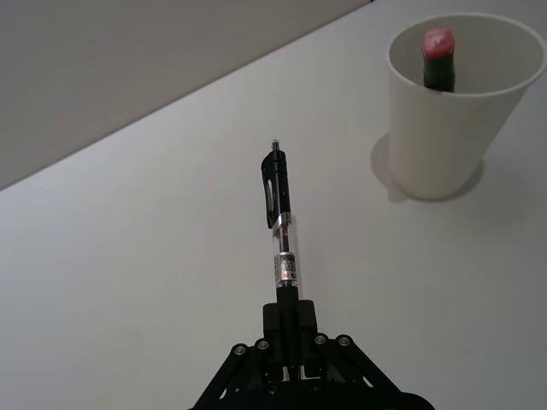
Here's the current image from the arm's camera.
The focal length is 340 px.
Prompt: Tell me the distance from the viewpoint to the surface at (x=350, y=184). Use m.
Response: 0.299

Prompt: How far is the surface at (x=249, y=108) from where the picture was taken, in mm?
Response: 380

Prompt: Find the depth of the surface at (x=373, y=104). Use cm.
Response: 35.6

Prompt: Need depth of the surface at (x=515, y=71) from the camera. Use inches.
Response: 8.3

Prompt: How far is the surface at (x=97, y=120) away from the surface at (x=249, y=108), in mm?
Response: 169

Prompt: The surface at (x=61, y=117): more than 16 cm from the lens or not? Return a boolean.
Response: True

